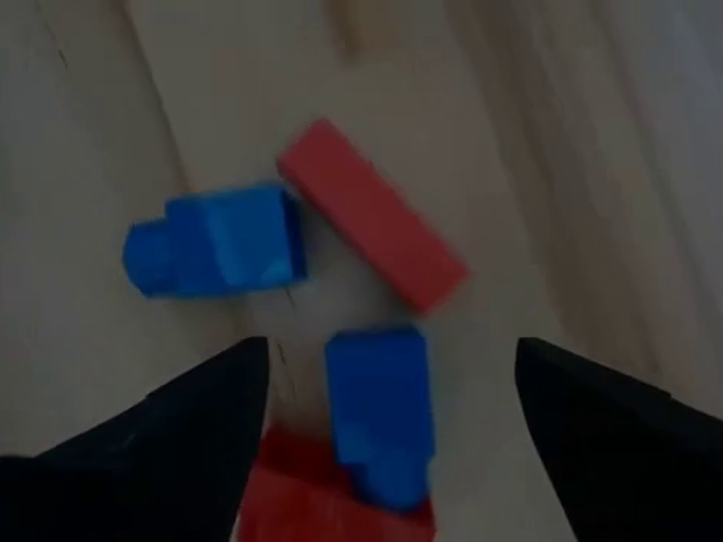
So how far away from us is pixel column 440, row 63 in this picture in millimeters?
Answer: 183 millimeters.
Estimate the camera's range to pixel column 470, row 148. [millimeters]
Answer: 183 millimeters.
Estimate the camera's range to pixel column 24, row 73. [millimeters]
Answer: 190 millimeters.
In this picture, how far from the camera is pixel column 580, row 225 in millimeters?
Answer: 181 millimeters.
Please compute the straight-line distance between pixel column 323, row 155 and pixel column 24, row 73. [millimeters]
Answer: 128 millimeters.
Would pixel column 427, row 252 be more than 100 millimeters from the camera in this shot? (yes/no)
Answer: Yes.
